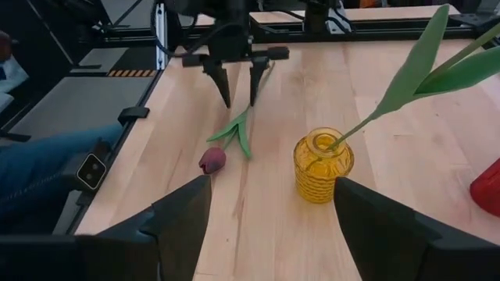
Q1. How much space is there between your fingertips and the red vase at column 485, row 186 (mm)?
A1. 355 mm

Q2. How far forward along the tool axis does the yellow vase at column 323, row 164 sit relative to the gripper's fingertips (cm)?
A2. 16.5 cm

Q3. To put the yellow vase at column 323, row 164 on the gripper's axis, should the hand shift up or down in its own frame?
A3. down

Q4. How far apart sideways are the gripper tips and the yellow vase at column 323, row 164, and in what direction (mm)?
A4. right by 71 mm

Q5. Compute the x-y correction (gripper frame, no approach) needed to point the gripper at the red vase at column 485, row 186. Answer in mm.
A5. right by 285 mm, then down by 108 mm

